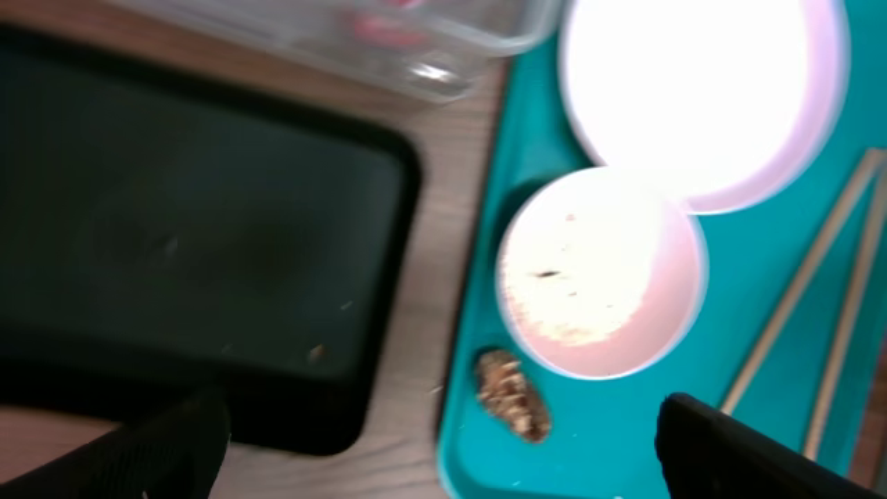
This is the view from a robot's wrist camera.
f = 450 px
Is the chopstick at (758, 351) leftwards compared to the claw? (Y/N)
N.
how far away is the chopstick at (758, 351) from the camera in this shot
(in cm) Roughly is fine.
32
side-to-side offset of the black tray at (208, 201) from fingertips
(in cm) Roughly is fine.
14 left
The black tray at (208, 201) — how far ahead of the fingertips along the approach axis, in cm? Roughly is fine.
18
